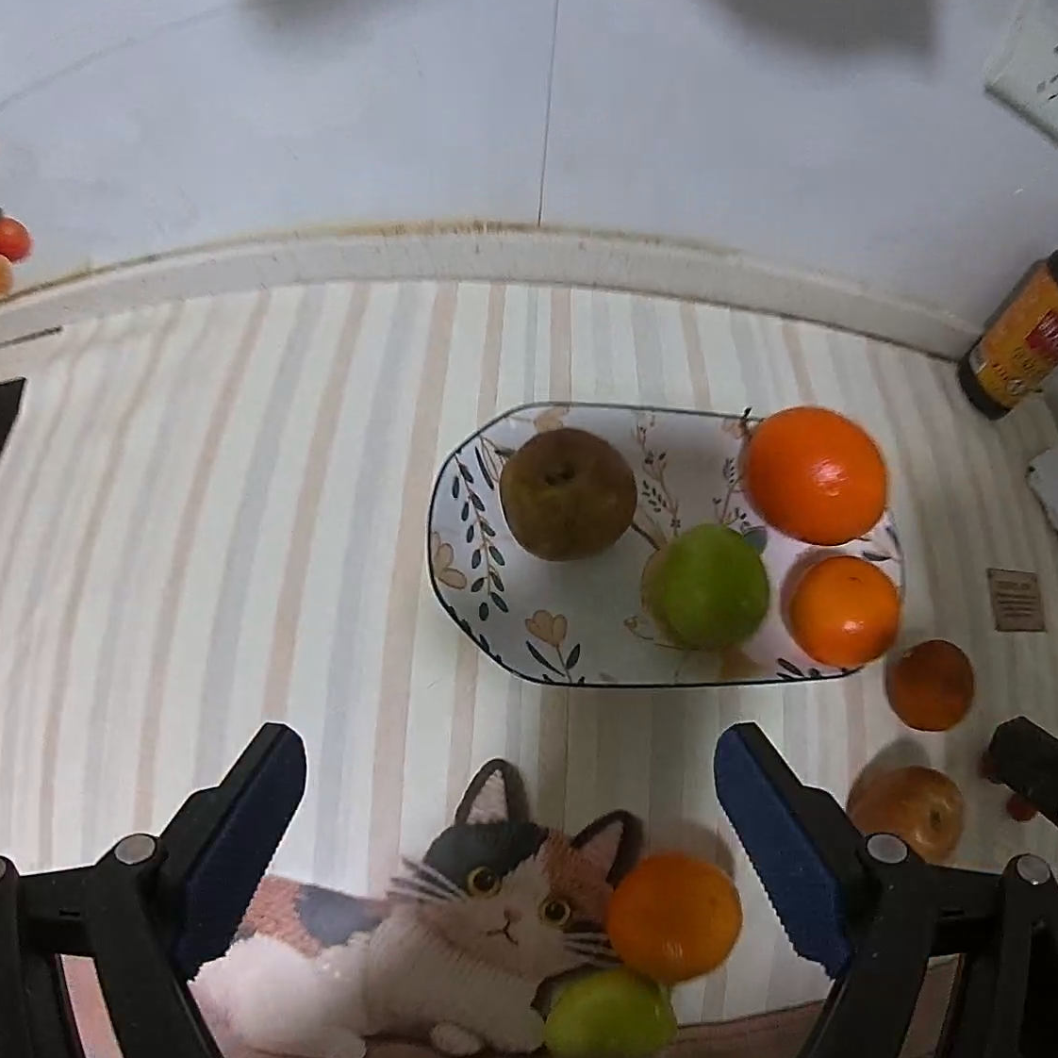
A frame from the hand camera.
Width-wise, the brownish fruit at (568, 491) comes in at 6.5 cm.
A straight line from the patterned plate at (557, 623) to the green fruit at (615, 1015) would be 19.7 cm long.
